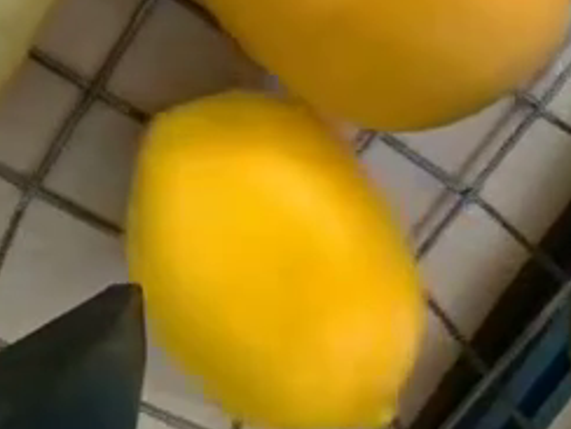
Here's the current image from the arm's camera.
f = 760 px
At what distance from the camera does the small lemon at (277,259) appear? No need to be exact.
126 mm
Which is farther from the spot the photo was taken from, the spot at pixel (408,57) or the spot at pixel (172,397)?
the spot at pixel (172,397)
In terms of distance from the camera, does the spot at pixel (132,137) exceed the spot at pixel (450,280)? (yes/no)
no
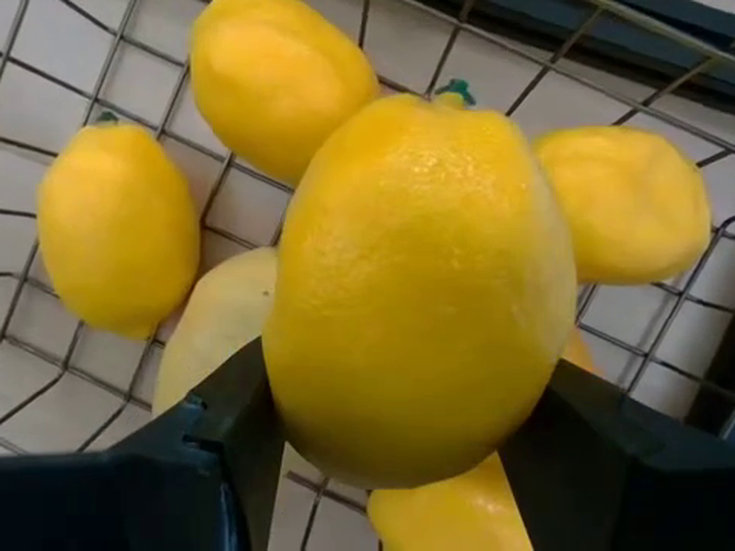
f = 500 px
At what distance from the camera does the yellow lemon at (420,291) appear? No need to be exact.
71 mm
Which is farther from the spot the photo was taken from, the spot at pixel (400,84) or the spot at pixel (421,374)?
the spot at pixel (400,84)
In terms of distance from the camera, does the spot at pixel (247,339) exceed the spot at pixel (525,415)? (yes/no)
yes
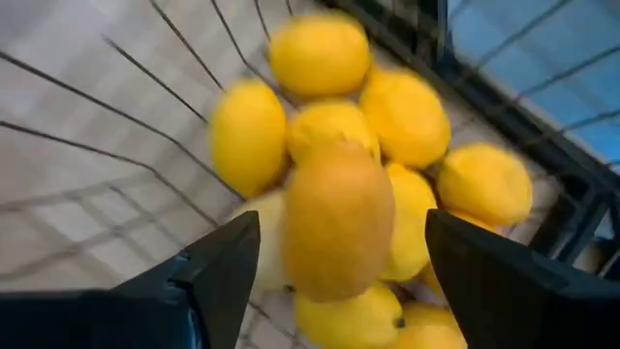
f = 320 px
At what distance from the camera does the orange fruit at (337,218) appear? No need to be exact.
122 mm
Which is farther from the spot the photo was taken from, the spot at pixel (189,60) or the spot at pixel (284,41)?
the spot at pixel (189,60)
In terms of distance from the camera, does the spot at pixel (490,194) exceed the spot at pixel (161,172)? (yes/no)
no
